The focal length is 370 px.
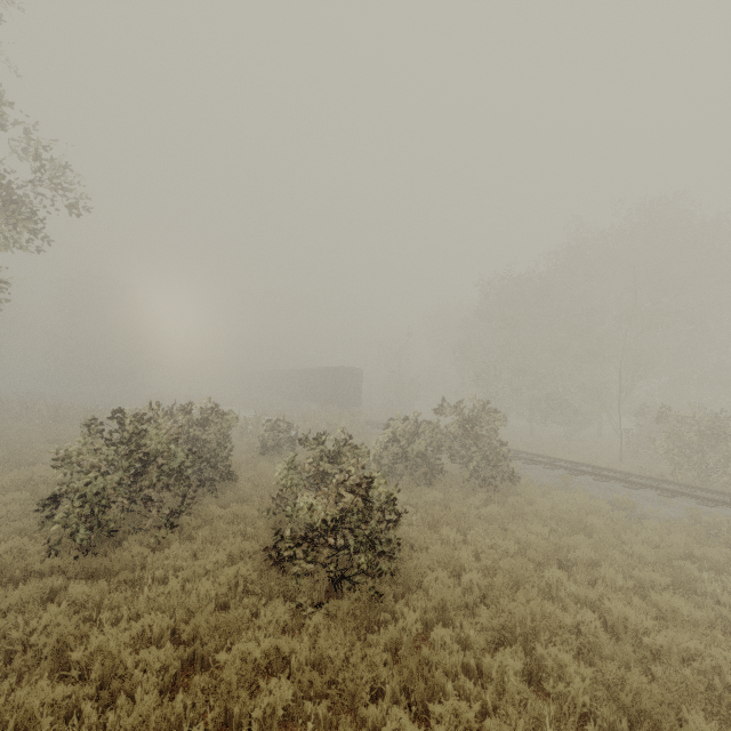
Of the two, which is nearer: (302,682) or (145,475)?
(302,682)

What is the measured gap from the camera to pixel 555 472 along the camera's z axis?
15.3 m

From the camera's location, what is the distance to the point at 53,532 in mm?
8195

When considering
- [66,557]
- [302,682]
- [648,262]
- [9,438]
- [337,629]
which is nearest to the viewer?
[302,682]

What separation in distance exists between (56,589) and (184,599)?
7.47 feet

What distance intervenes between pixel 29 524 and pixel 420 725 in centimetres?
906

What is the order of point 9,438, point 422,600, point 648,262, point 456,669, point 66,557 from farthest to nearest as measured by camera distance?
point 648,262 > point 9,438 > point 66,557 > point 422,600 > point 456,669

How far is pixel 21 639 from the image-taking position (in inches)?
201

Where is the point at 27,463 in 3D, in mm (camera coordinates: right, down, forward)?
(-12805, 3705, 13867)

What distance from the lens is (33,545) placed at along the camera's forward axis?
7.46 meters

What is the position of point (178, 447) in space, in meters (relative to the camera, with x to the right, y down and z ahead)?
(-4.75, 2.08, 9.29)

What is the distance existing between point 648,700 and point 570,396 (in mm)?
24882

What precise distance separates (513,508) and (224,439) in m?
9.41

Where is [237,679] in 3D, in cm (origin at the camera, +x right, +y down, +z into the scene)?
(-151, 368, 429)

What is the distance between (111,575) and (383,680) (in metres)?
5.34

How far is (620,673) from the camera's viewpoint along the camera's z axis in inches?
174

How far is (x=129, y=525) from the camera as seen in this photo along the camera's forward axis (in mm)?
8219

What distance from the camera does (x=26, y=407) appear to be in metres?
26.2

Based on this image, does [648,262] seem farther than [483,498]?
Yes

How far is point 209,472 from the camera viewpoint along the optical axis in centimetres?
1147

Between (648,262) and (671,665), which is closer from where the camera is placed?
(671,665)
